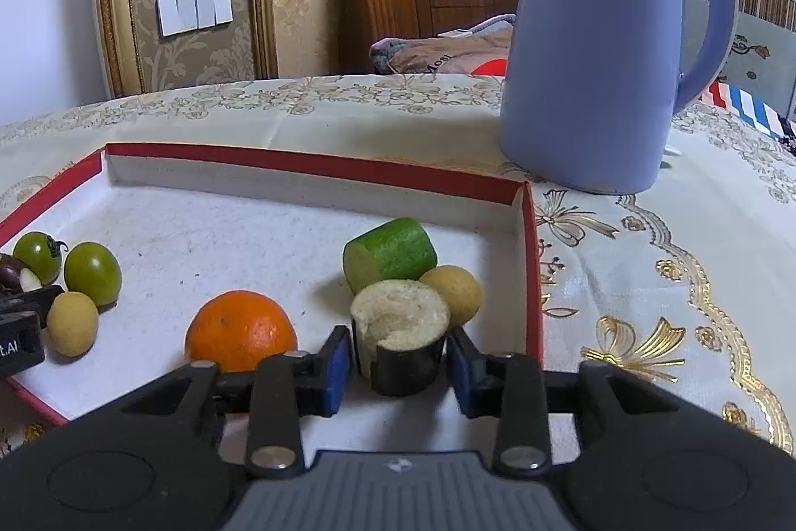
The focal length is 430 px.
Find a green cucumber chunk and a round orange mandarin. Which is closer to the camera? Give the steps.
Green cucumber chunk: at (391, 250), depth ≈ 17.9 cm
Round orange mandarin: at (241, 331), depth ≈ 13.6 cm
Depths: 13.6 < 17.9
Answer: round orange mandarin
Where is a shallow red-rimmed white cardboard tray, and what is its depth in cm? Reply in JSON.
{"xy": [319, 167], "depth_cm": 25.1}
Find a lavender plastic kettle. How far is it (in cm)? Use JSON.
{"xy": [599, 41], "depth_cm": 24.8}
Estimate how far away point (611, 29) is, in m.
0.241
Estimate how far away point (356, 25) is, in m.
1.050
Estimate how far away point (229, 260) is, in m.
0.219
